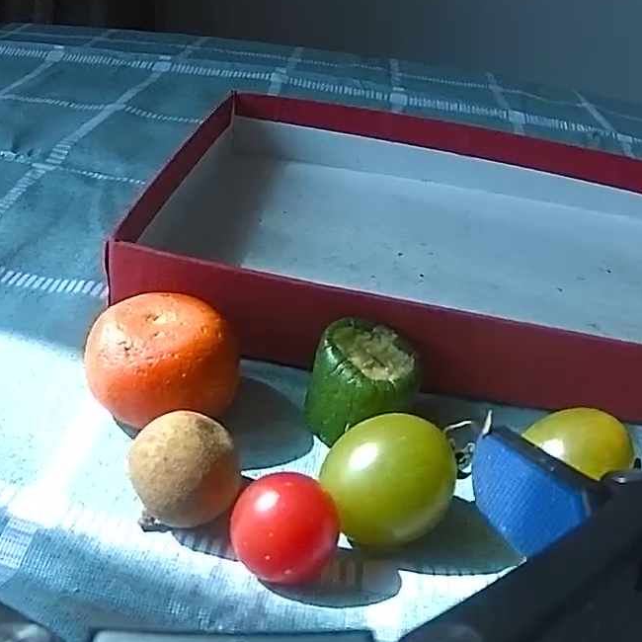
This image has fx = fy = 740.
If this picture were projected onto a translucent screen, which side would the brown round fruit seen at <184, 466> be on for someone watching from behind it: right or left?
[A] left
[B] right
B
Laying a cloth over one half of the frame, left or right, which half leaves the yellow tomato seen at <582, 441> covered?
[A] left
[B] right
B
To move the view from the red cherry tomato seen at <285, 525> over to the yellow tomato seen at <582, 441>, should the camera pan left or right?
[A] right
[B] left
A
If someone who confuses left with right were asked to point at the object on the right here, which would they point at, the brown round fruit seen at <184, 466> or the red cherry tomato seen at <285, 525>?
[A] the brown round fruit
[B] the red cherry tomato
A
